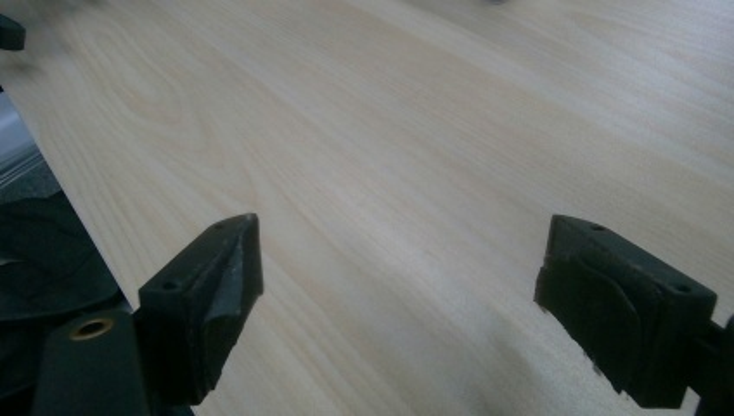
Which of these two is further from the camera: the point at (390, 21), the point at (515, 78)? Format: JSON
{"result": "point at (390, 21)"}
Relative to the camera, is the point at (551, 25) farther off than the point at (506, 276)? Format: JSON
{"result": true}
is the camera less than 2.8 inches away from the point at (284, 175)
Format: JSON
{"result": false}
